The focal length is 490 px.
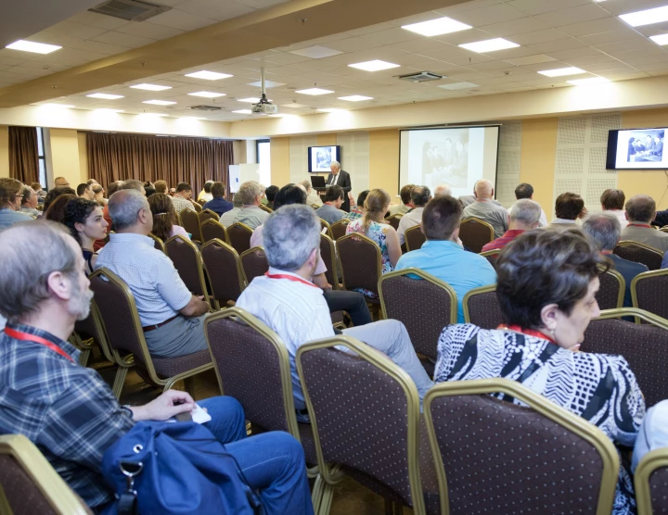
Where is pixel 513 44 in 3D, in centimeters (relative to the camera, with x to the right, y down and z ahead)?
(243, -288, 663)

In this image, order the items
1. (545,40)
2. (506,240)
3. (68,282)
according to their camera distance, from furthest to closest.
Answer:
(545,40) > (506,240) > (68,282)

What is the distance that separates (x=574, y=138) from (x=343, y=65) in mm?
5690

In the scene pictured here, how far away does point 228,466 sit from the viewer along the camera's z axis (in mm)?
1170

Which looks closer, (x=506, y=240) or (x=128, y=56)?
(x=506, y=240)

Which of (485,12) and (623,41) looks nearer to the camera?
(485,12)

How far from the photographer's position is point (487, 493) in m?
1.13

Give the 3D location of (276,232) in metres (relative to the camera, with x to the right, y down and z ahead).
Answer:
(-0.23, -0.10, 1.98)

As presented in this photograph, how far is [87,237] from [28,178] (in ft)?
40.1

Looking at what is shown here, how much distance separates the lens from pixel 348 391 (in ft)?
4.43

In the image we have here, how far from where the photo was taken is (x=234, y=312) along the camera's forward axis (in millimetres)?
1611

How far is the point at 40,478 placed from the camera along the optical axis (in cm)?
83

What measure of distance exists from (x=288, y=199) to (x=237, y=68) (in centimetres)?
484

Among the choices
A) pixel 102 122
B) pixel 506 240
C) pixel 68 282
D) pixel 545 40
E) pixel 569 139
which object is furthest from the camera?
pixel 102 122

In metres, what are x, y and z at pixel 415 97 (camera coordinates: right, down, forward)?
(1.87, -3.68, 11.29)

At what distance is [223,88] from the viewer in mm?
9961

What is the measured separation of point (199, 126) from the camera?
1591cm

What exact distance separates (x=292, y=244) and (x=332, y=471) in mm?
852

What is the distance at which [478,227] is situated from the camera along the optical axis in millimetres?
5168

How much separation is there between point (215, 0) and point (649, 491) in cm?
543

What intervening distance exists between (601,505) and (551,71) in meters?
8.89

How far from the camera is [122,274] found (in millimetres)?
2516

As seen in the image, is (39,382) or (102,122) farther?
(102,122)
